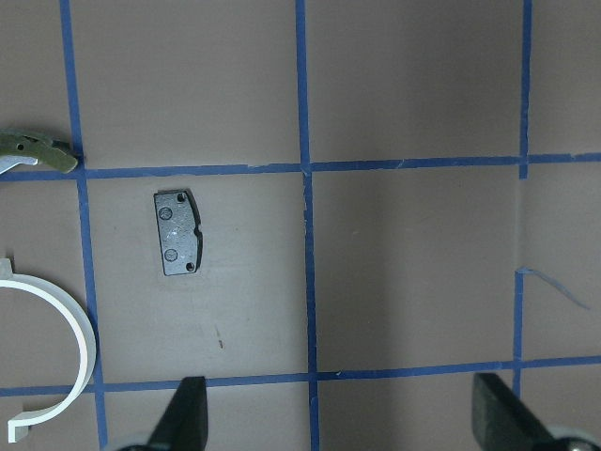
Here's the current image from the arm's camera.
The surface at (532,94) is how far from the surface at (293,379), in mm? Around 414 millimeters.
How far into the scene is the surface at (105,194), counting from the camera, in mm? Around 464 millimeters.
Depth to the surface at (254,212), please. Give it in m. Around 0.475 meters.
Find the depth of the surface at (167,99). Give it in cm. Around 45.6 centimeters.
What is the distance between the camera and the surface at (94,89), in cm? Around 45.1 centimeters.
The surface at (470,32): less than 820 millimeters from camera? Yes.
